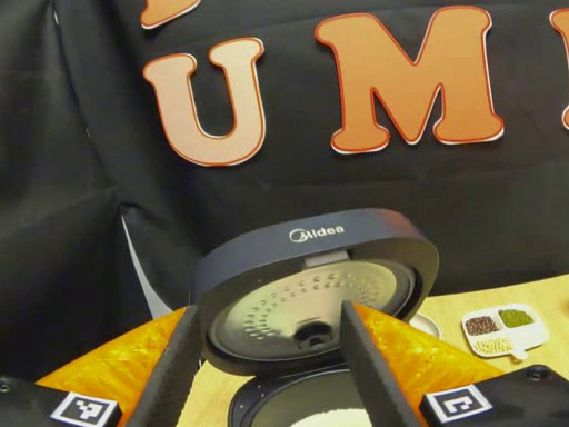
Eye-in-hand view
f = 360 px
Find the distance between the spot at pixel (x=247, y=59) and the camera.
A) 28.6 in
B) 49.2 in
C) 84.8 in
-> A
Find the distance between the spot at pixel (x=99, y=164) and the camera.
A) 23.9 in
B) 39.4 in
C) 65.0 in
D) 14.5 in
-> B
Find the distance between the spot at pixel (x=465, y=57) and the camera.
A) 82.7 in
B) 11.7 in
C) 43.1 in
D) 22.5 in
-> D
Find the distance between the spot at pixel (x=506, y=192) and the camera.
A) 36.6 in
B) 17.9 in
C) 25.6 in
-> C
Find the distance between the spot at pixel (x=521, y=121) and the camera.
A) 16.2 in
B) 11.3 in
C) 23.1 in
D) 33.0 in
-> C
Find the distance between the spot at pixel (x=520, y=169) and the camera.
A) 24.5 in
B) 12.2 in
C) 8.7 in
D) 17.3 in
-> A
